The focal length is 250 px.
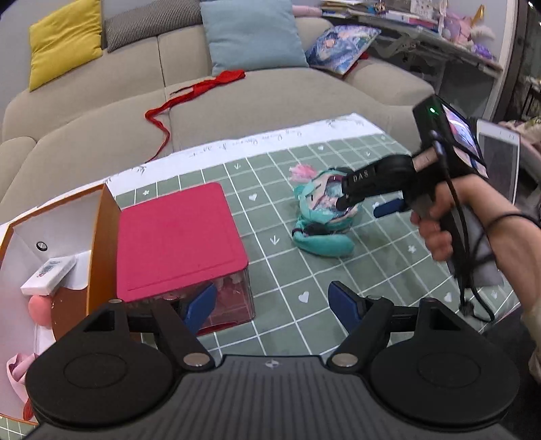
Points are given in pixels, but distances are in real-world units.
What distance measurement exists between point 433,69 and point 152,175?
7.087 feet

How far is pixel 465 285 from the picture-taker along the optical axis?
0.543 ft

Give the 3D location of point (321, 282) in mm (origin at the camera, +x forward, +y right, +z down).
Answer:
(304, 61, 70)

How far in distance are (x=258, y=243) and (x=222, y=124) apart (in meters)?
0.401

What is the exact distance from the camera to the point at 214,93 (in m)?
0.731

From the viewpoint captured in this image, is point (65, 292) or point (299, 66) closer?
point (65, 292)

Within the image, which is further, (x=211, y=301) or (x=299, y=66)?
(x=299, y=66)

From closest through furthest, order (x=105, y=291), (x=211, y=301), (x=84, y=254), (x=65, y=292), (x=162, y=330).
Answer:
(x=162, y=330), (x=211, y=301), (x=105, y=291), (x=65, y=292), (x=84, y=254)

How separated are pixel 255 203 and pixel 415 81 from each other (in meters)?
0.910

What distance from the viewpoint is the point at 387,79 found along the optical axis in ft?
2.627

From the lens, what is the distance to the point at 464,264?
0.165 metres

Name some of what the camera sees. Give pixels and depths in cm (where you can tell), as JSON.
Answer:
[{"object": "yellow cushion", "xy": [64, 42]}, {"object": "pale blue cushion", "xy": [250, 34], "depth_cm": 85.3}, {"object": "red ribbon", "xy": [189, 93], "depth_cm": 70.2}]

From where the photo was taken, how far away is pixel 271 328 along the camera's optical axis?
0.873ft

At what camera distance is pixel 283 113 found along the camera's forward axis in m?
0.643

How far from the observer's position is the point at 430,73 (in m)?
1.463

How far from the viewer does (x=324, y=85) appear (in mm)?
821

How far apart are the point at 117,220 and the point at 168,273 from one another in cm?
18.1

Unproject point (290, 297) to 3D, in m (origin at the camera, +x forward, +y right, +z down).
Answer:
(0.291, 0.023, 0.085)
